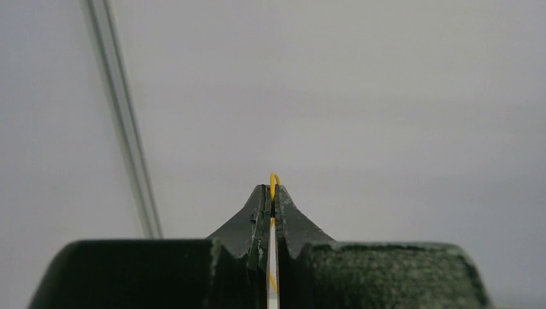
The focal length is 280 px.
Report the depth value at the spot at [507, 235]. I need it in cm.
Around 62.3 centimetres.

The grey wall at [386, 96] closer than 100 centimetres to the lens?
yes

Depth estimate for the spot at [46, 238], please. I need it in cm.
About 65.1 centimetres from the camera.

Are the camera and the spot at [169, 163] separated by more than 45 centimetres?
yes

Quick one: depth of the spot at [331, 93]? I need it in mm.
Roughly 476 millimetres.

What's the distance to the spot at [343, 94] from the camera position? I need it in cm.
It's roughly 47.6 centimetres from the lens.

